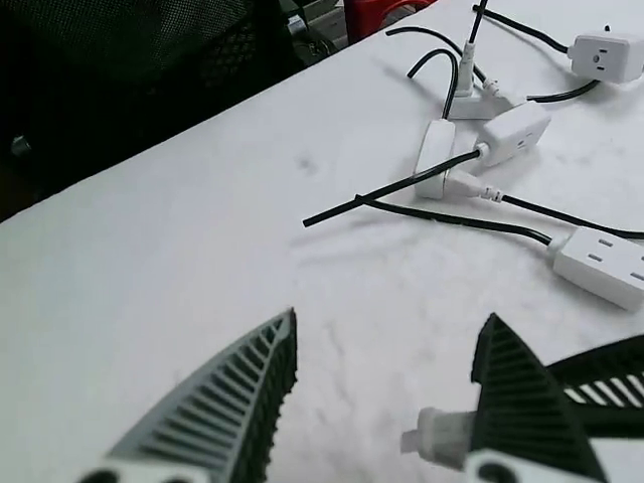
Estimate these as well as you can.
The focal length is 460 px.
<question>How far does the white plug at (515,130) lie from the point of view of this shot, in millimetres?</question>
<answer>281</answer>
<question>how wide the white plug at (515,130) is, in millimetres?</question>
<answer>26</answer>
<question>The white plug at (515,130), length end to end, in millimetres?</question>
<answer>40</answer>
